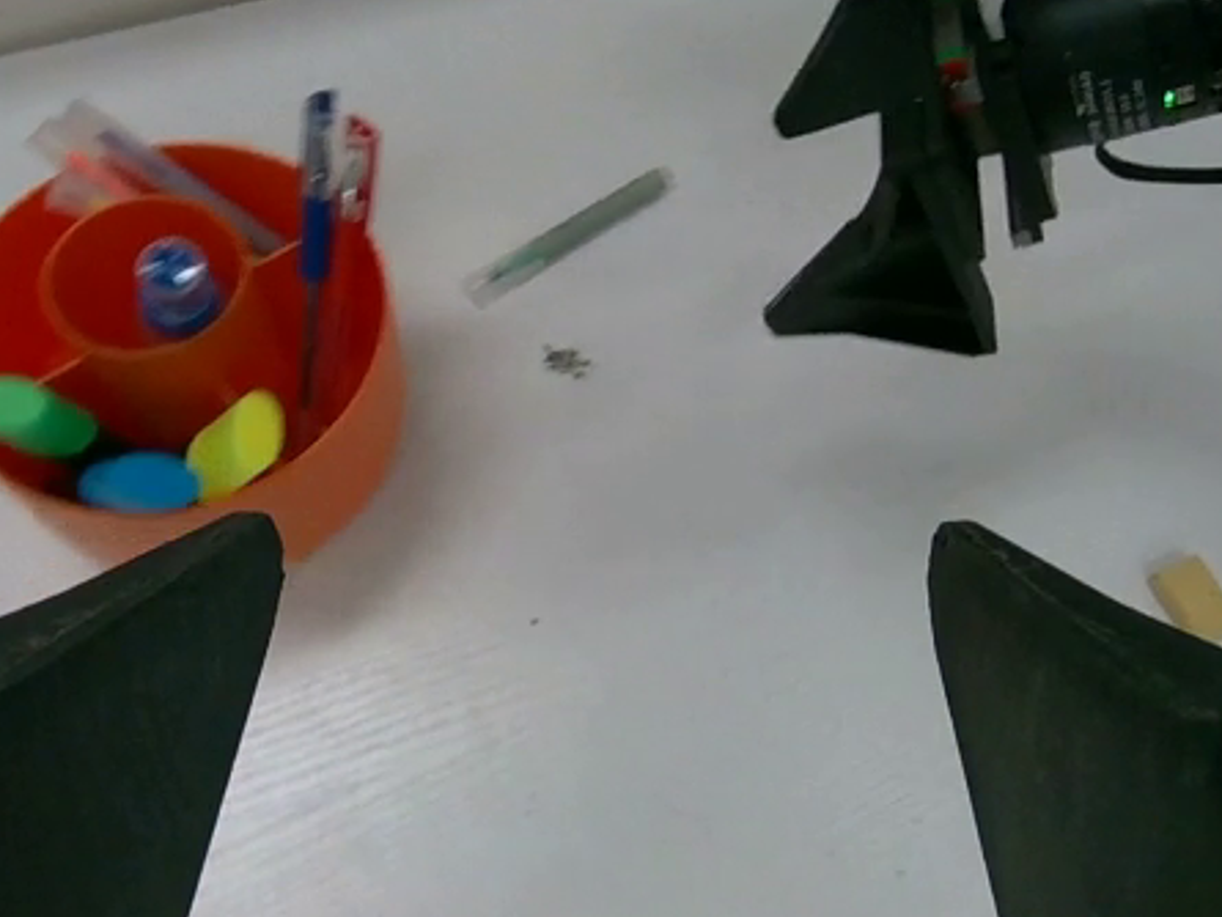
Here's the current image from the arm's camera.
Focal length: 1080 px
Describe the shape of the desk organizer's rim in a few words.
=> Round, like a circle
Distance between the item at column 171, row 278 and the item at column 168, row 459 please
Report lengths in centimetres.
=> 5.3
Is the breadth of the item at column 171, row 278 smaller than 1 cm?
=> no
How far into the scene is the item at column 171, row 278, counting from the camera in centimetres?
=> 31.1
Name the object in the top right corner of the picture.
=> It is a black robotic gripper.
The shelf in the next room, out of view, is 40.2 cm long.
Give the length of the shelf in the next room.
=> The shelf in the next room is 40.2 cm long.
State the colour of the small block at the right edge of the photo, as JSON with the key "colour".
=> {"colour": "tan"}
